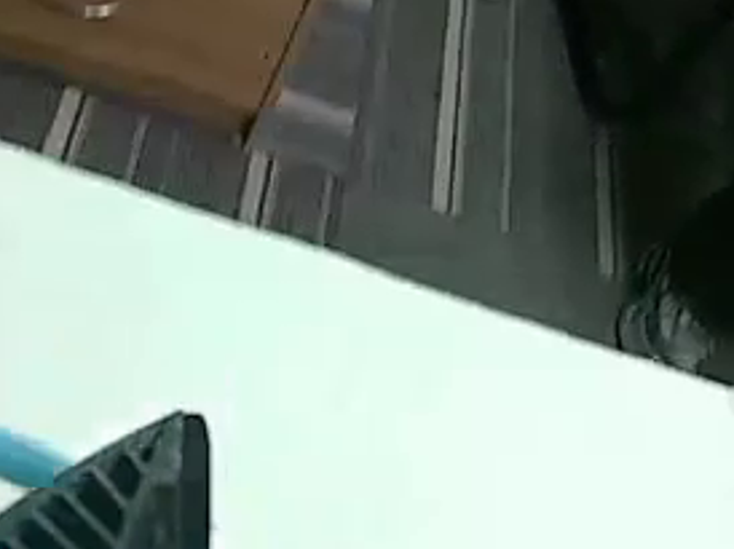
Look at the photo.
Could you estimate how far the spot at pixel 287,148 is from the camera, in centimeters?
approx. 193.3 cm
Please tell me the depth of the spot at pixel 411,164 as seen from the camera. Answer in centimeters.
approx. 201.7 cm
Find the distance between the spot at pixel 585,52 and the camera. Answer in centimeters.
approx. 233.9 cm
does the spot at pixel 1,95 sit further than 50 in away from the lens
yes
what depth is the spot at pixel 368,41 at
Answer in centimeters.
approx. 217.3 cm
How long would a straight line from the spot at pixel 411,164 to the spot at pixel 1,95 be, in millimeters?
approx. 669 mm
